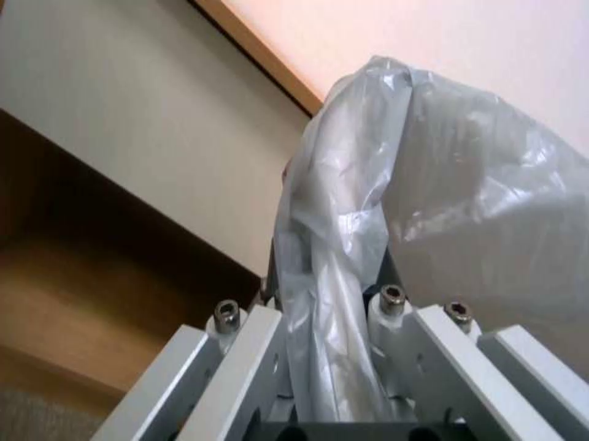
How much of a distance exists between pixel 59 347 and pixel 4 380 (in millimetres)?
61

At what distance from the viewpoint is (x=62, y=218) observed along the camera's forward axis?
18.79 inches

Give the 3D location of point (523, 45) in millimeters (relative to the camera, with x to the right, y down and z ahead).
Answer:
(428, -245, 554)

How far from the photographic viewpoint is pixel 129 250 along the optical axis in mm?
530

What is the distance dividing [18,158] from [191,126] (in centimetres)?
20.6

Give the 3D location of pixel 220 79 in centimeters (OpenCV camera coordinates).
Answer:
(-6.3, -8.9, 25.3)

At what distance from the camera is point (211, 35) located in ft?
0.787

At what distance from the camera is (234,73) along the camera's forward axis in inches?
9.94

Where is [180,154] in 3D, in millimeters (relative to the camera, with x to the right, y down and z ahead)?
(-104, -44, 271)

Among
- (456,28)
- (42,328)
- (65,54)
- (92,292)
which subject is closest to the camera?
(65,54)

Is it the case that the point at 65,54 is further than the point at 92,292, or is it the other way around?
the point at 92,292

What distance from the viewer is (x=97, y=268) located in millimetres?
465

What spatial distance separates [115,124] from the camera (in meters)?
0.254

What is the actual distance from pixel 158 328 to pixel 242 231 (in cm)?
26.0

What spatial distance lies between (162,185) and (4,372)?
27.6cm

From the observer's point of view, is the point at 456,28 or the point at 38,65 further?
the point at 456,28

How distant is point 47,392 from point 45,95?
28.6cm

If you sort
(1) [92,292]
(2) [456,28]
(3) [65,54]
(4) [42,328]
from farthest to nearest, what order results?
(2) [456,28]
(1) [92,292]
(4) [42,328]
(3) [65,54]

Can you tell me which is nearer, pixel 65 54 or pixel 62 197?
pixel 65 54

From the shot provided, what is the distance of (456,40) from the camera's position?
519mm

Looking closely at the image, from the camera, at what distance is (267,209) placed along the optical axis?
30.3 centimetres

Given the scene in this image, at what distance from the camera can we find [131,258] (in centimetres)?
52.2

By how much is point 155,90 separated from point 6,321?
11.67 inches
